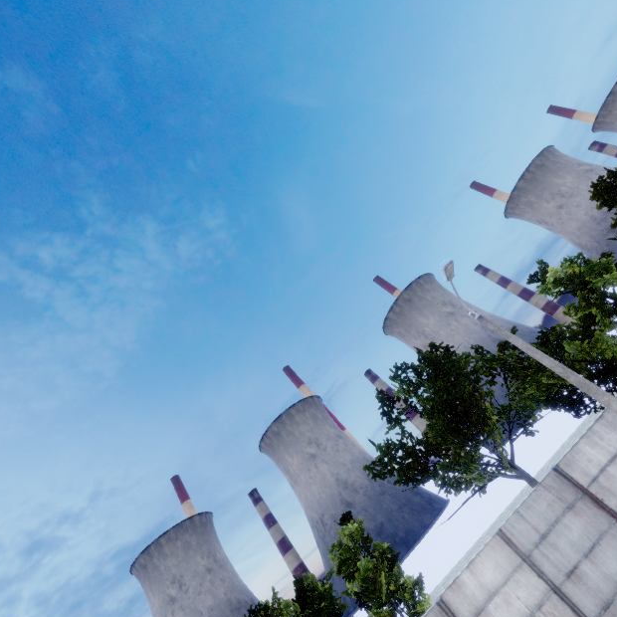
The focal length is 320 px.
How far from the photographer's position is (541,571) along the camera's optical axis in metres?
9.68

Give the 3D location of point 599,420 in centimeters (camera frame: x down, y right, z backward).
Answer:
(385, 999, -1081)

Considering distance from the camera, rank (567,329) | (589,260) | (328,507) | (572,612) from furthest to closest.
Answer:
(328,507)
(567,329)
(589,260)
(572,612)

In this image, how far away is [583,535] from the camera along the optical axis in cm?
975

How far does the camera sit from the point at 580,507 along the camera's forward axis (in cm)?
1006

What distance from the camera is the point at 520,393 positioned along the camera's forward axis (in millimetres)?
14695

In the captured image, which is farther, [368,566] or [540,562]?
[368,566]

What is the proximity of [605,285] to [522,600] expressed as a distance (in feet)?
42.5

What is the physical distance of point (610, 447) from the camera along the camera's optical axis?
10422 millimetres

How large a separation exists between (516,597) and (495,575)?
2.27 ft

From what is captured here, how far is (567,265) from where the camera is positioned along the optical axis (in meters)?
15.2

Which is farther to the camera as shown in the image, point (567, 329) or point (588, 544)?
point (567, 329)

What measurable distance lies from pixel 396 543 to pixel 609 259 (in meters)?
73.6

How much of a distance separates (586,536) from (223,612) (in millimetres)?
101829

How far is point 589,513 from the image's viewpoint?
9.93 meters

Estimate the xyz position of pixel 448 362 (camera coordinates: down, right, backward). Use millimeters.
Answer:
(2679, 6883, -15538)

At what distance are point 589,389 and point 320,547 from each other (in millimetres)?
87877

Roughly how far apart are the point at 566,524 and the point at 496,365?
614 centimetres

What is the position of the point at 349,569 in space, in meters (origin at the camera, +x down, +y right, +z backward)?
(12.43, 1.99, -14.99)

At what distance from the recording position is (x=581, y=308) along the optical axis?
562 inches

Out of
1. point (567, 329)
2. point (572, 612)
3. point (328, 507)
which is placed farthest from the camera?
point (328, 507)

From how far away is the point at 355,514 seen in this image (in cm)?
7355

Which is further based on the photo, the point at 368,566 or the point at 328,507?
the point at 328,507
